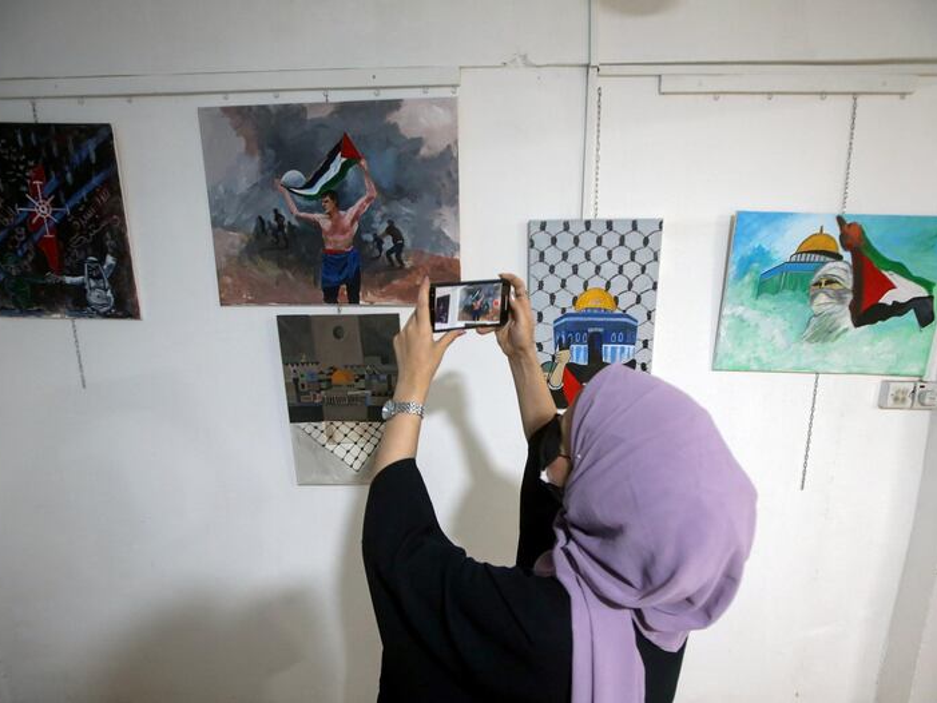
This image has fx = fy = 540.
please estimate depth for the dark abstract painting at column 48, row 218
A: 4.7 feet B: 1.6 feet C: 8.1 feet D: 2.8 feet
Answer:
A
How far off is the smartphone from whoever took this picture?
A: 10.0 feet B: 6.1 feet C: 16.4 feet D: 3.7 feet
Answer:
D
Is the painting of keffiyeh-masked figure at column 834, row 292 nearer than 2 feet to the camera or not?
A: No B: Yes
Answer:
A
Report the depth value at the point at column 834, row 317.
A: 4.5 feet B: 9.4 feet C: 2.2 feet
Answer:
A
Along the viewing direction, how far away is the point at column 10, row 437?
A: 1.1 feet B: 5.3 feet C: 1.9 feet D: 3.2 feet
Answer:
B
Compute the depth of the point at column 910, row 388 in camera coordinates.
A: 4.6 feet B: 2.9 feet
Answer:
A
